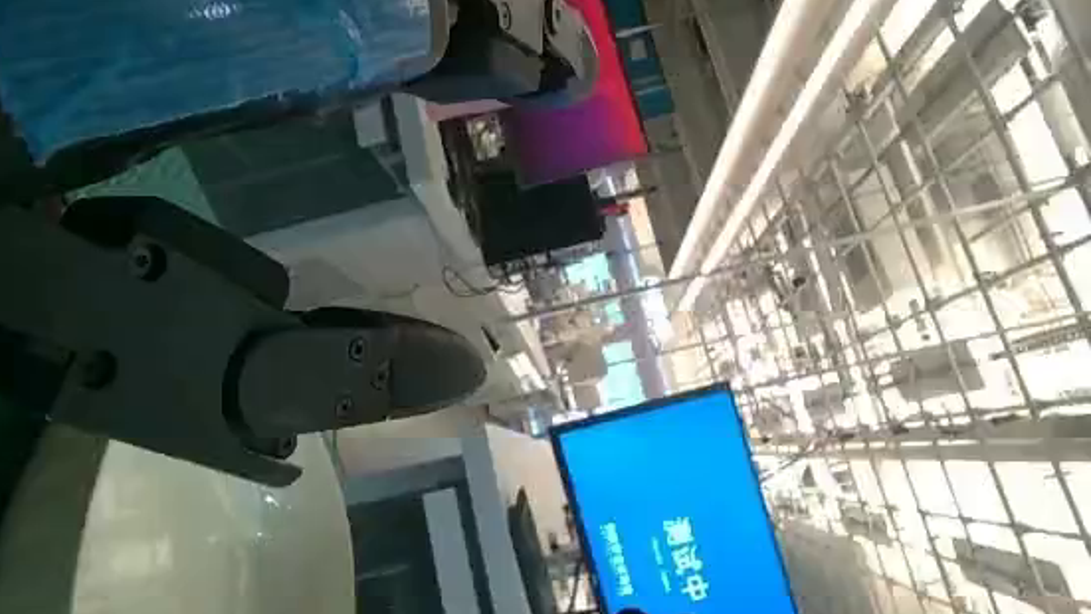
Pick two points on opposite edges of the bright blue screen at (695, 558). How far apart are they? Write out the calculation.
Physical span ≈ 33.5 cm
Opposite edges: (595, 587), (772, 537)
Span in the image = √((772 − 595)² + (587 − 537)²) = 184 px
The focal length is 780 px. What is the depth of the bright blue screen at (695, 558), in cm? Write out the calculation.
Depth = focal length × physical span / span in the image = 780 × 33.5 / 184 = 142.0 cm
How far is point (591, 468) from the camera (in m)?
1.48
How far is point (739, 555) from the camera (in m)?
1.40
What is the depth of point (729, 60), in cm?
529.7
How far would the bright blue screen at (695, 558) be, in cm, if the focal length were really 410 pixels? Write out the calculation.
Depth = focal length × physical span / span in the image = 410 × 33.5 / 184 = 74.6 cm
